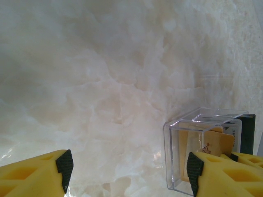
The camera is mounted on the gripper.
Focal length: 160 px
### Please report the distance between the lens and the box at 197,136. I need it in inches. Roughly is fine.
8 inches

### Between the surface at 125,14 and the surface at 192,166, which is nearer the lens?
The surface at 192,166

### Which is farther away in this picture, the surface at 169,14 or the surface at 93,77?
The surface at 169,14

### At what distance from the camera does the surface at 89,135 appear, in inches? Roughly is fine.
6 inches

### depth check: the surface at 113,130 beyond the surface at 146,122? (Y/N)
N

### What distance separates the box at 197,136 from the surface at 89,135, in inches? Roughly is fine.
6 inches

